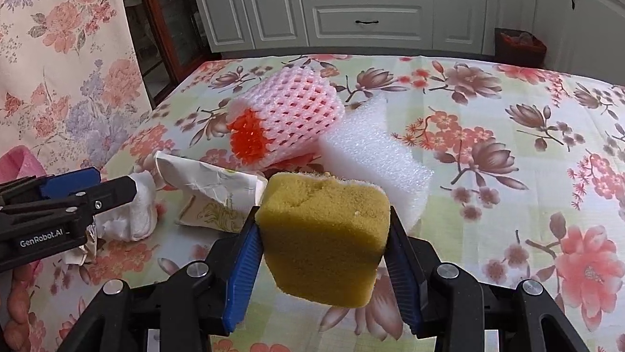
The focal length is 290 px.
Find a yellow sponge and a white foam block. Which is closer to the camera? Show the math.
Yellow sponge: pixel (324, 229), depth ≈ 9.6 cm
White foam block: pixel (359, 149), depth ≈ 19.2 cm
Compare the depths: 9.6 < 19.2
Answer: yellow sponge
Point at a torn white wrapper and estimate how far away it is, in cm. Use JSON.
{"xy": [221, 197], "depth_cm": 19.6}
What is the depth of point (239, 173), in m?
0.196
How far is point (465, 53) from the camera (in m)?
1.464
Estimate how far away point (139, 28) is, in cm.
167.1
